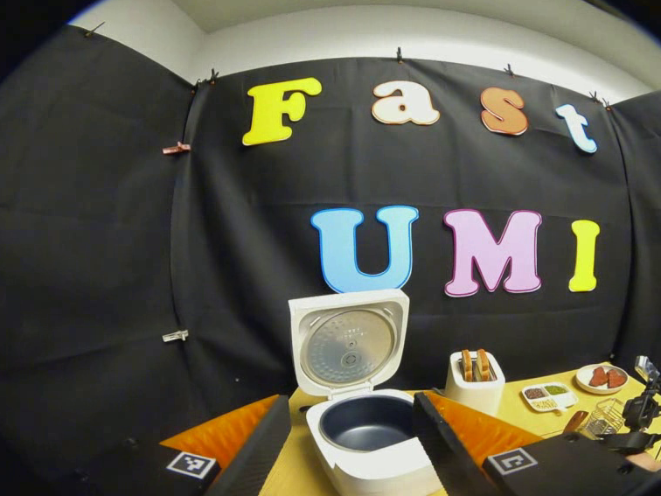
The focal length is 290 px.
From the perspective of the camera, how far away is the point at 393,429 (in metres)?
0.480

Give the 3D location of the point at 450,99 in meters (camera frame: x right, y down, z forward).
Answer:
(0.423, -0.624, 0.819)

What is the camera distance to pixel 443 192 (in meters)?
0.812

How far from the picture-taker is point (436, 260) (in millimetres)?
804

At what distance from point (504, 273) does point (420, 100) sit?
0.732 meters

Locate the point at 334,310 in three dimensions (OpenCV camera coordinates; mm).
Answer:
(6, 126, 483)

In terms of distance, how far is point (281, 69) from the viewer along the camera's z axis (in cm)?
91.1

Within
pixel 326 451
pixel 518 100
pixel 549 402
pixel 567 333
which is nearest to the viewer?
pixel 326 451

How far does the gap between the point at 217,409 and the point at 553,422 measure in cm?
107.9

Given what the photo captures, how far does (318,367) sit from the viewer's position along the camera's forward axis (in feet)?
1.648

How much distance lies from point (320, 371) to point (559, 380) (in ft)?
2.668

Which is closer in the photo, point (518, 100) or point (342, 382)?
point (342, 382)

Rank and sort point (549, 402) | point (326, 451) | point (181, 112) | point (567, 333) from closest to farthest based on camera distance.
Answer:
point (326, 451) → point (549, 402) → point (567, 333) → point (181, 112)

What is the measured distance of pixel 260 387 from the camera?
0.844 meters

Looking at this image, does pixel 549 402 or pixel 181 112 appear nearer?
pixel 549 402

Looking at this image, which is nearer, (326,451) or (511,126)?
(326,451)

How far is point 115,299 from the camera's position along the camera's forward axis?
610mm

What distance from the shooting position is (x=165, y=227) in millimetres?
852

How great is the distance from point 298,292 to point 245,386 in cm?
44.7

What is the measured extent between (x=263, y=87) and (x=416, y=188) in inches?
29.09

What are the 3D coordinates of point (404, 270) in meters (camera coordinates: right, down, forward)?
(0.221, 0.076, 0.814)

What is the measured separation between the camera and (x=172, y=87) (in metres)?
0.843

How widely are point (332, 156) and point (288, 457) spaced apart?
96.1 cm
